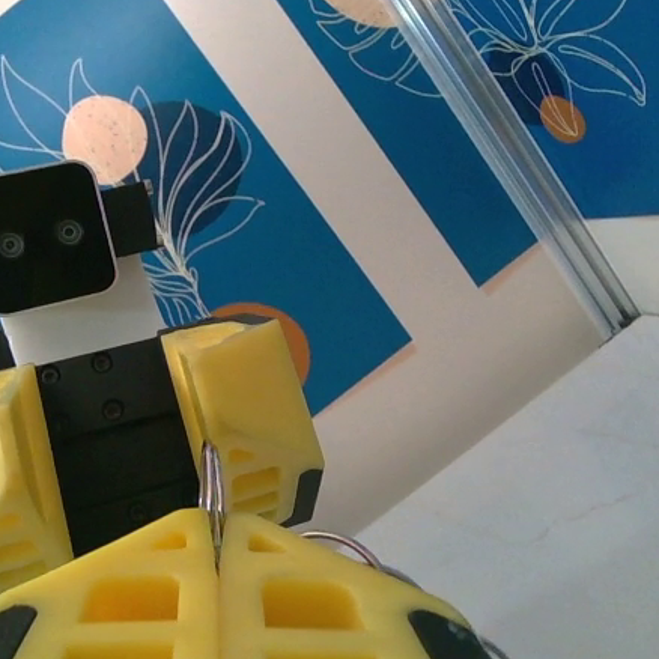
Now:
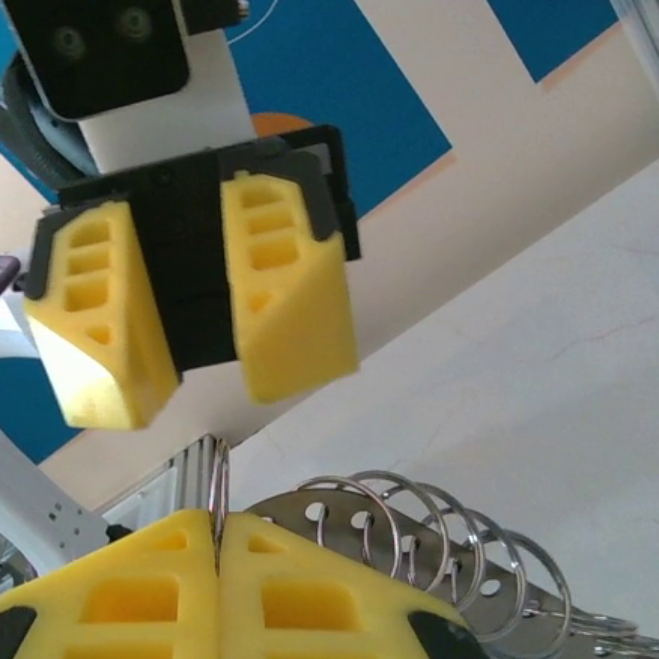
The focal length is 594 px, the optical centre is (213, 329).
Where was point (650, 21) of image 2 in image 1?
[563, 243]
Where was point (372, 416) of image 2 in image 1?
hidden
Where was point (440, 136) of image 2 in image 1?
[400, 329]
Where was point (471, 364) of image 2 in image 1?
[455, 548]
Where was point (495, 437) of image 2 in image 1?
[494, 625]
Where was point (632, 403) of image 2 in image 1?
[627, 584]
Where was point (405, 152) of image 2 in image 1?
[370, 342]
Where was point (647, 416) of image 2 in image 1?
[645, 596]
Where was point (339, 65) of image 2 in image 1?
[308, 265]
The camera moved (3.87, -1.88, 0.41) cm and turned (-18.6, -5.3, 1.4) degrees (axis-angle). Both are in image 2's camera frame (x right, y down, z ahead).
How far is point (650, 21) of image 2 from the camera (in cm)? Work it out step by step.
Match in image 1: (563, 243)
Lens distortion: small
Without the rotation = (563, 243) rotated by (18.6, 5.3, -1.4) degrees = (684, 3)
Parallax in x = 684 − 650 = 34 px
Pixels from centre = 684 − 213 = 471 px
Depth = (focal length × move right − pixels from centre × move ahead) ÷ parallax = (594 × 3.87 − 471 × 0.41) ÷ 34 = (2298.78 − 193.11) ÷ 34 = 2105.67 ÷ 34 = 61.9 cm
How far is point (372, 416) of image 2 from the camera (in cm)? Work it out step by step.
Match in image 1: hidden, so can't triangulate
Estimated depth ≈ 65.7 cm
